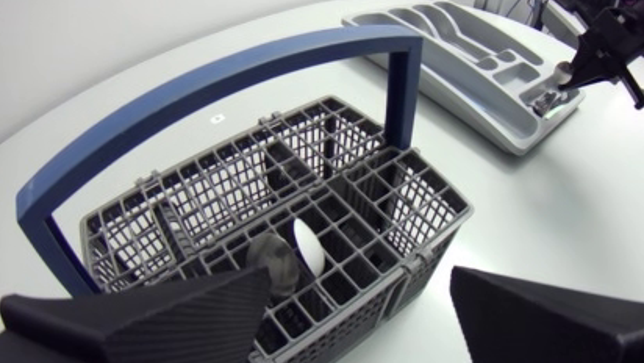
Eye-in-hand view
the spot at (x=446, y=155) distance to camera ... 41 centimetres
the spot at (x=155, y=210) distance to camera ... 21 centimetres
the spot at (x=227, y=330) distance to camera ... 9 centimetres
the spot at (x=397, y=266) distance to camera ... 18 centimetres
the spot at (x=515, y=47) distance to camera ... 56 centimetres
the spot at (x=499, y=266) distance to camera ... 31 centimetres
